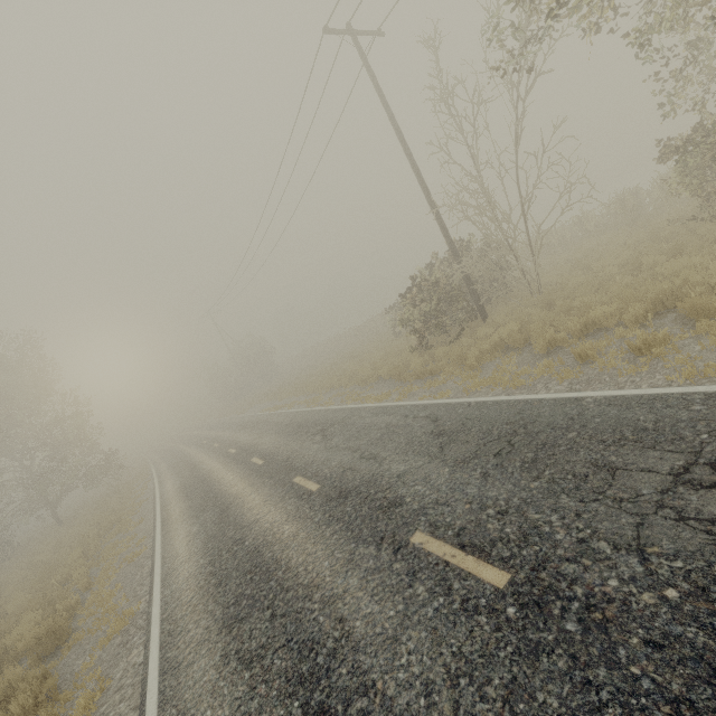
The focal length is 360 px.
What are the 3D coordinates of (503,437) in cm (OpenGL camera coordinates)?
(239, -131, -586)

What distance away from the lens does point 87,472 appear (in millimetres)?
25969

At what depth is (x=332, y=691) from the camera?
11.2 feet

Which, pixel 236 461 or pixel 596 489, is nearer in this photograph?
pixel 596 489

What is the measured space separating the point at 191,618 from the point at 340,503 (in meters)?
3.01

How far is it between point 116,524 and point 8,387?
14313 mm

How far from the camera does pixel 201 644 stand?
16.9 feet

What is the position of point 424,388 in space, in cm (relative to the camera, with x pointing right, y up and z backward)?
(206, -95, -1110)

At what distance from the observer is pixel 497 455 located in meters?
5.47

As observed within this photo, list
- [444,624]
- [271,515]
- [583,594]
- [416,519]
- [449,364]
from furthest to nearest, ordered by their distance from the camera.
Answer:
[449,364]
[271,515]
[416,519]
[444,624]
[583,594]

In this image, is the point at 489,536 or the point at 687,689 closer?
the point at 687,689

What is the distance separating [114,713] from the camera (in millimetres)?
5117

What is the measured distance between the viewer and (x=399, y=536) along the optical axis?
16.1ft

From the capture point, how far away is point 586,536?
346 centimetres

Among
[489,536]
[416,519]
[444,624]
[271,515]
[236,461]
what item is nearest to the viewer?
[444,624]

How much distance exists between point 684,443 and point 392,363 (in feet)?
40.8

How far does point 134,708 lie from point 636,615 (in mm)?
6339

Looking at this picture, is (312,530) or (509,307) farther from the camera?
(509,307)

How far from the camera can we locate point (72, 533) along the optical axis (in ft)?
62.3

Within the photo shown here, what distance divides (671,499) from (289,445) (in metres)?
10.6

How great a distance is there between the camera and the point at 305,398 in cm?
2000
